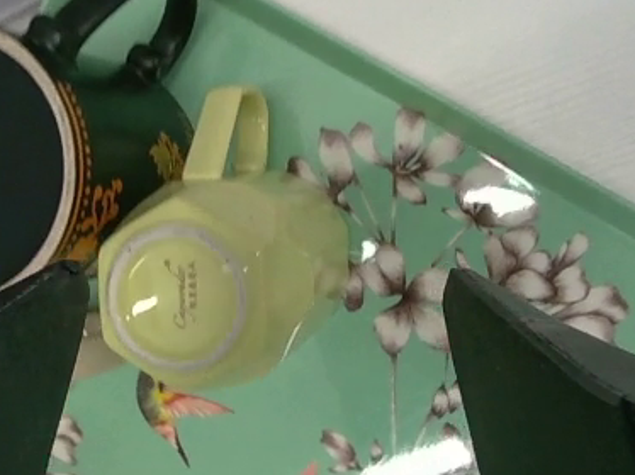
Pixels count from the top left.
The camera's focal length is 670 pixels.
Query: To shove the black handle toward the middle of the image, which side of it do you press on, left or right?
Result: left
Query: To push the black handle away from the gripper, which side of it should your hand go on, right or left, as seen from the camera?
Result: right
